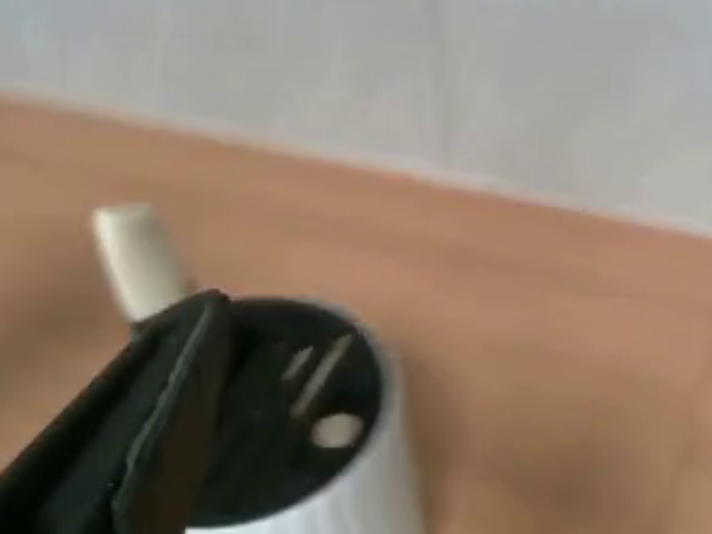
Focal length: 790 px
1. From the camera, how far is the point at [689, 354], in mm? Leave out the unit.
643
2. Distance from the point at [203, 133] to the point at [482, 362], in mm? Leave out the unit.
492
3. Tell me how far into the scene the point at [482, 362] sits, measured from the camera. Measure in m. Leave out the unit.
0.677
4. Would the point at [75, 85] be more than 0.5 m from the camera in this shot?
Yes.
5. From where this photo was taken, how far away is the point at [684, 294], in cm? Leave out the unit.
68.4
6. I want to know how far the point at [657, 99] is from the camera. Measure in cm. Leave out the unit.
67.2
